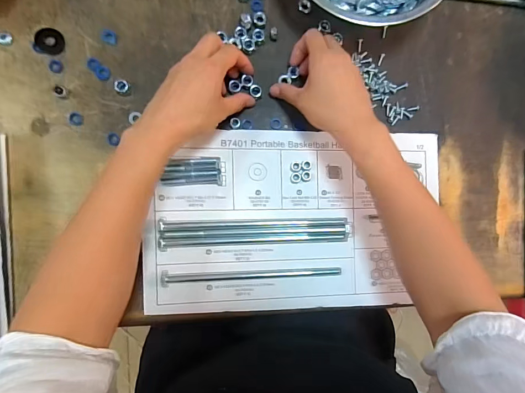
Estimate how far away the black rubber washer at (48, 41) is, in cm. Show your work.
Edge pixels: (32, 43), (65, 43)
Actual size ~ 3.7 cm
Size in pixels = 65 - 32 = 33 px
Focal length ~ 330 px
Distance from the camera = focal length * actual size / size in pixels = 330 * 3.7 / 33 = 37.0 cm
